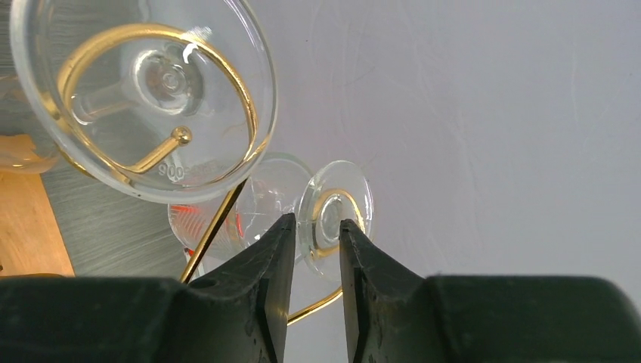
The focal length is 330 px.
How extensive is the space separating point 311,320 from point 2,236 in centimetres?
32.3

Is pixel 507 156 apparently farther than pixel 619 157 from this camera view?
Yes

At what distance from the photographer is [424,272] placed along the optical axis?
0.962 feet

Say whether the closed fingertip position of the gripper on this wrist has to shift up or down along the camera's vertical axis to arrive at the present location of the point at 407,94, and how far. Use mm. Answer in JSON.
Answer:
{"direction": "up", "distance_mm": 86}

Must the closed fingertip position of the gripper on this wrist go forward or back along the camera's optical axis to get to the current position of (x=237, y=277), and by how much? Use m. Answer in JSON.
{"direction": "back", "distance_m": 0.073}

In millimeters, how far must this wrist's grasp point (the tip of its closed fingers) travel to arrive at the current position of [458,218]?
158

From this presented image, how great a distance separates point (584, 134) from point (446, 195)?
0.319 ft

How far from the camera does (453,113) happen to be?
24.1 centimetres

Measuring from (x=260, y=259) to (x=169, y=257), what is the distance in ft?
1.345

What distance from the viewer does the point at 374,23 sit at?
258 mm

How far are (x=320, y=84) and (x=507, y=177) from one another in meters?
0.175

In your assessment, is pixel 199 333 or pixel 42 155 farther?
pixel 42 155

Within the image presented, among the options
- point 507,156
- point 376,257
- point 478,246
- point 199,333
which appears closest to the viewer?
point 199,333

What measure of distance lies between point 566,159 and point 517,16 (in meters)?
0.095

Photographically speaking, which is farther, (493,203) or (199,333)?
(493,203)

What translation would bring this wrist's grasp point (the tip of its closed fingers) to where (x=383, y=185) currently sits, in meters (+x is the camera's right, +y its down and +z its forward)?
(0.058, -0.014, 0.145)

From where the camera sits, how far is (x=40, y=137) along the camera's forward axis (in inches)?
12.60

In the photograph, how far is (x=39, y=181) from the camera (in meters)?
0.313

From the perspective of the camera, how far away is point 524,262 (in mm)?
239

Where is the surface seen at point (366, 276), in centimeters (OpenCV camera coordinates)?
(1.0, 2.2, 7.7)

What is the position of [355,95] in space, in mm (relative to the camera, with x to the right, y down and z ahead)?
(29, -76, 286)

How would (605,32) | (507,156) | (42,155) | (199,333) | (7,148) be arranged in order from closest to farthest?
1. (199,333)
2. (605,32)
3. (507,156)
4. (7,148)
5. (42,155)

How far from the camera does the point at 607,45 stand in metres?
0.182

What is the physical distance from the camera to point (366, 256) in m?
0.093

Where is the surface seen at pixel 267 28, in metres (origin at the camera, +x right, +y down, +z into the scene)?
(-0.054, -0.152, 0.320)

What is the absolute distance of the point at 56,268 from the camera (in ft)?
1.073

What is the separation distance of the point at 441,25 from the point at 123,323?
257 mm
